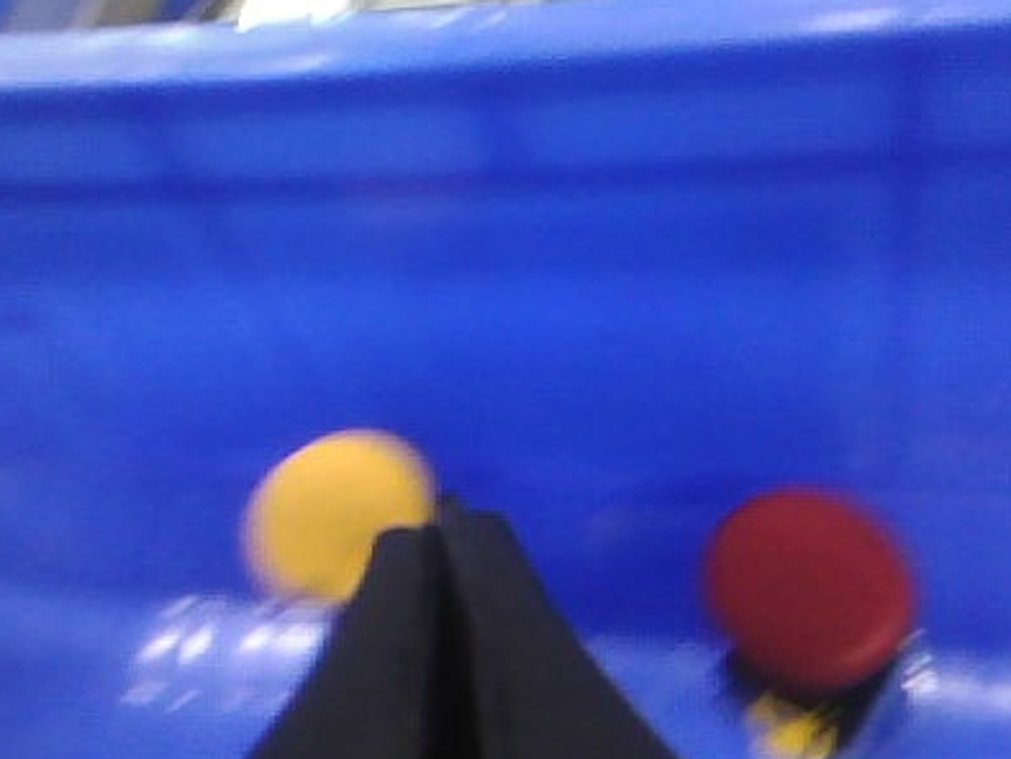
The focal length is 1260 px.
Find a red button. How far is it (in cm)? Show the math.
Location: (807, 583)
Edge pixels: (731, 642), (889, 536)
Apparent span = √((889 − 731)² + (642 − 536)²) = 190 px
Physical span ≈ 3.6 cm
Depth = focal length × physical span / apparent span = 1260 × 3.6 / 190 = 23.9 cm
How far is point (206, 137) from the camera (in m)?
0.25
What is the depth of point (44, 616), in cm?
35.7
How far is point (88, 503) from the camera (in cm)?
37.5
